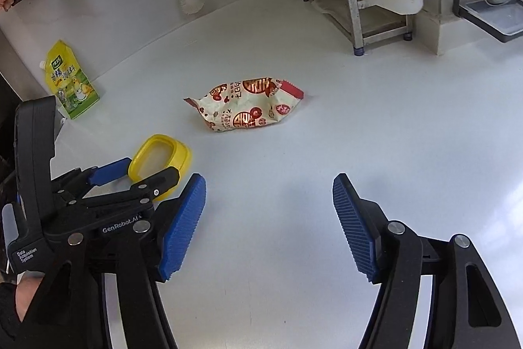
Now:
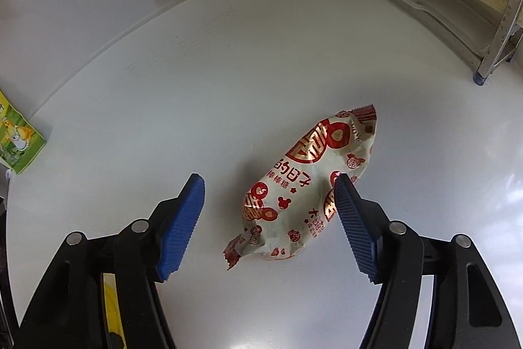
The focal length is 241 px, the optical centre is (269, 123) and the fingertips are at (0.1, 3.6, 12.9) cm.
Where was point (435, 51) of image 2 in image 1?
[333, 39]
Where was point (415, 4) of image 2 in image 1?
[323, 10]
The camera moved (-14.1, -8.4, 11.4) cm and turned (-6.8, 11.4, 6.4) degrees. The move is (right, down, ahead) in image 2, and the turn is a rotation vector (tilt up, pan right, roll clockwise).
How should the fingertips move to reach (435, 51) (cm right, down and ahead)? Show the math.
Same point in image 1: (333, 39)
Lens distortion: too large to triangulate
Depth ≈ 17.3 cm
Right of the camera ≈ 15.0 cm
Down from the camera ≈ -6.5 cm
From the fingertips = (right, down, depth) - fingertips = (15.0, -6.5, 17.3) - (0.1, 3.6, 12.9) = (14.9, -10.1, 4.4) cm
Would the fingertips close on that exact spot? no
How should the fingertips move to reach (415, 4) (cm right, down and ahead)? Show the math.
Same point in image 1: (323, 10)
Lens distortion: too large to triangulate
Depth ≈ 17.8 cm
Right of the camera ≈ 14.0 cm
Down from the camera ≈ -11.3 cm
From the fingertips = (right, down, depth) - fingertips = (14.0, -11.3, 17.8) - (0.1, 3.6, 12.9) = (13.9, -14.9, 4.9) cm
Would the fingertips close on that exact spot? no
